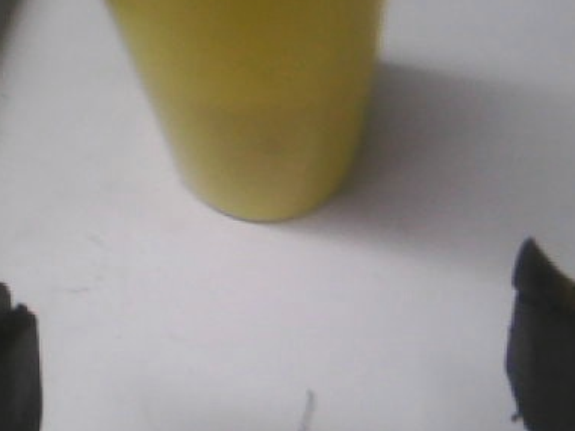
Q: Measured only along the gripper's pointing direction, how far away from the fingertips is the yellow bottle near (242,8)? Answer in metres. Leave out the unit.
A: 0.020
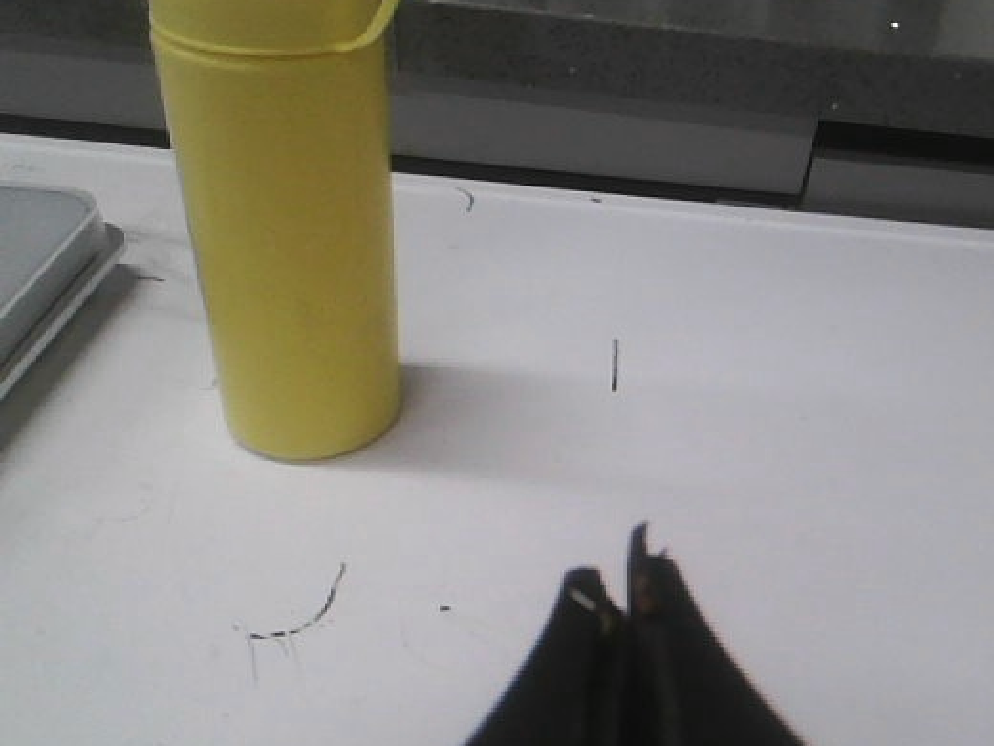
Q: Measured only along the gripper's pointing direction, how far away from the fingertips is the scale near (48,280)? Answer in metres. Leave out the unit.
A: 0.244
